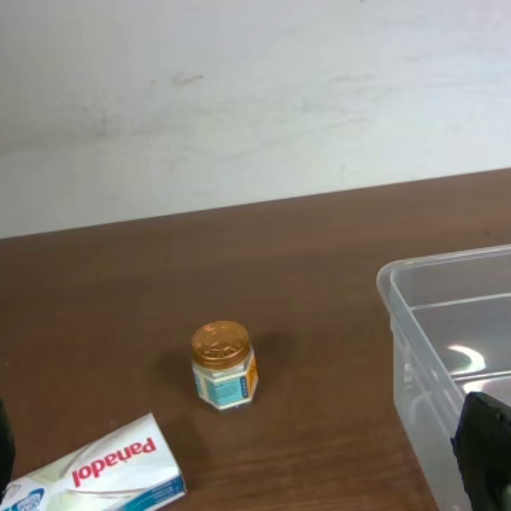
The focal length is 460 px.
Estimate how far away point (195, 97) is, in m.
0.58
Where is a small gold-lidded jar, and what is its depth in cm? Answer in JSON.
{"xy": [224, 365], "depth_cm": 30.5}
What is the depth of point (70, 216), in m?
0.65
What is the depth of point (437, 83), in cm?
57.9
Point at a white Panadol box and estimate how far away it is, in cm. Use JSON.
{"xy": [98, 470], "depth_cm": 26.0}
